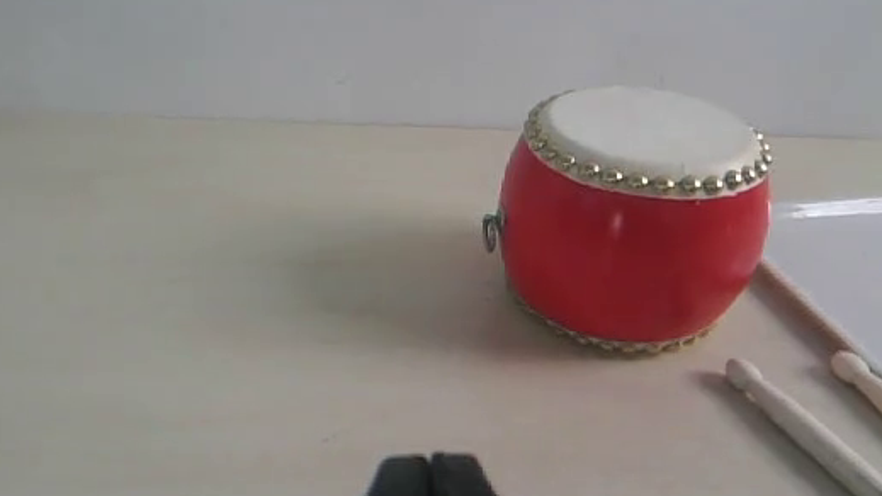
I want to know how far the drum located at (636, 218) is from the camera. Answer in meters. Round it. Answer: 0.38 m
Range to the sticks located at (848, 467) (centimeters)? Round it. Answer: 37 cm
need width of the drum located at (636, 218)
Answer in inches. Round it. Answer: 5 in
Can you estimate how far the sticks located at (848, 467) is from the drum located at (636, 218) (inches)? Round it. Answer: 6 in
